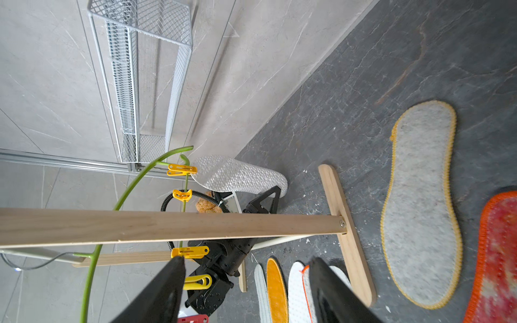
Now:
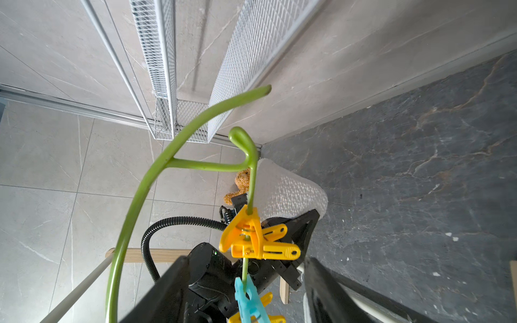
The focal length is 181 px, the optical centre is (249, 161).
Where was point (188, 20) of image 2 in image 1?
[146, 79]
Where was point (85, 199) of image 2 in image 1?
hidden
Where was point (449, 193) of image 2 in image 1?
[301, 150]
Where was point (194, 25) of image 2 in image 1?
[150, 82]
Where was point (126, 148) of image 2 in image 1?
[90, 190]
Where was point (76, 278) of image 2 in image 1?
out of view
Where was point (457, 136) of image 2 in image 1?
[298, 122]
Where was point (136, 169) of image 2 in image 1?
[99, 209]
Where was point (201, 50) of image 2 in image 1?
[156, 97]
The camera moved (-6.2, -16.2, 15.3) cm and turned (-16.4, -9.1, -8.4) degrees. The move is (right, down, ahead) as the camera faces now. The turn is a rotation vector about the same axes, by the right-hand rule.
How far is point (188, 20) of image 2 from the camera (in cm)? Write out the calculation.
In image 1: (146, 79)
Lens distortion: small, but non-square pixels can throw off triangulation
Depth ≈ 26.8 cm
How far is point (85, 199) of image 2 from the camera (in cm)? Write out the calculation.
In image 1: hidden, so can't triangulate
Depth ≈ 65.9 cm
